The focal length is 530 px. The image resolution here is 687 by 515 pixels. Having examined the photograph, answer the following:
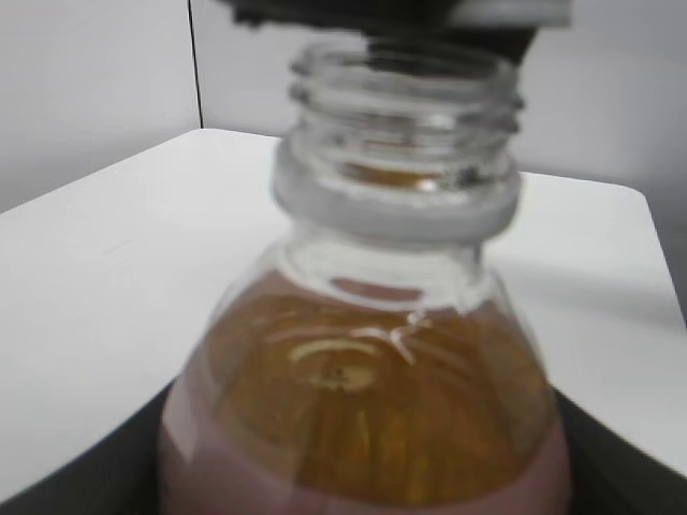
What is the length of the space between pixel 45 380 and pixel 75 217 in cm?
22.2

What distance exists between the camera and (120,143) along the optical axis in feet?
2.211

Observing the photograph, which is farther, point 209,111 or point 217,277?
point 209,111

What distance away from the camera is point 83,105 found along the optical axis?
24.19 inches

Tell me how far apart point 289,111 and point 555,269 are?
1.414 ft

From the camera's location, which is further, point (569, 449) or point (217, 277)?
point (217, 277)

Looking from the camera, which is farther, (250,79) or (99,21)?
(250,79)

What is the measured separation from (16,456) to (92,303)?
12.3 centimetres

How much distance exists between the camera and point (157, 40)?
690 mm

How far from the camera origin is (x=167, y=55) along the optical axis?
2.337 feet

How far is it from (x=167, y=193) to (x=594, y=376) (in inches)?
16.12

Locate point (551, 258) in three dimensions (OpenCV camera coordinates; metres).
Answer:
(0.172, 0.015, 0.440)

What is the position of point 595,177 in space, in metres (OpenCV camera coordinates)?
(0.290, -0.072, 0.614)

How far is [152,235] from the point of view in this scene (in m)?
0.447

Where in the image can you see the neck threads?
(404, 91)

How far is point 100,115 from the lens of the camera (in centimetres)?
63.8

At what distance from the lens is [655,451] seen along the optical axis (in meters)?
0.261

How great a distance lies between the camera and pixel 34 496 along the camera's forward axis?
6.9 centimetres
